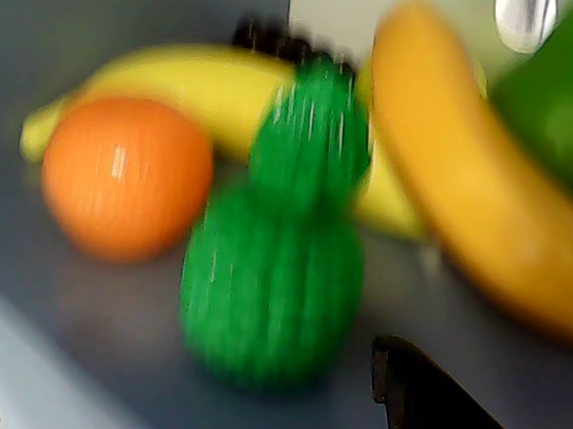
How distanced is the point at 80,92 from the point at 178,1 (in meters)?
0.063

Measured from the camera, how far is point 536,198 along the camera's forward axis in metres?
0.184

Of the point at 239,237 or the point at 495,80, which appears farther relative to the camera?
the point at 495,80

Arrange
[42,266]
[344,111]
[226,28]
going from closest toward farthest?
[344,111]
[42,266]
[226,28]

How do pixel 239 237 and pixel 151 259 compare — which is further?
pixel 151 259

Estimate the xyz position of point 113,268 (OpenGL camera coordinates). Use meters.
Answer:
(-0.052, -0.016, -0.208)

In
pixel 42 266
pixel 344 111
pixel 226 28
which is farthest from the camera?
pixel 226 28

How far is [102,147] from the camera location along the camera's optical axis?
0.637ft

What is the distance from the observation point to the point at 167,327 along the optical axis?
0.610 ft

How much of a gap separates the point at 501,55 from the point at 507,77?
0.170 ft

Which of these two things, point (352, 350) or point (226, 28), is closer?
point (352, 350)

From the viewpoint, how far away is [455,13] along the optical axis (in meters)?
0.315

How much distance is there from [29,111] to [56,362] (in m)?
0.144

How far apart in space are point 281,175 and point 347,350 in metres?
0.062

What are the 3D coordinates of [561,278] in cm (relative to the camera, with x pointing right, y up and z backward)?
(7.2, -1.7, -17.5)

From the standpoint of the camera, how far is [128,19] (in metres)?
0.304

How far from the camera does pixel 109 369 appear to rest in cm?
17.2

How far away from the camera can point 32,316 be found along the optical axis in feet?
0.623

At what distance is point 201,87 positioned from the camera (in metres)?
0.268

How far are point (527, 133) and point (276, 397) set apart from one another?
13.3 centimetres

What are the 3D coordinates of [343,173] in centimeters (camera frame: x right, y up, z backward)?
(1.2, 0.8, -14.2)

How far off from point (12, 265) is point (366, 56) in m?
0.211

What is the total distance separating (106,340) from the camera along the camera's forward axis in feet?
0.592
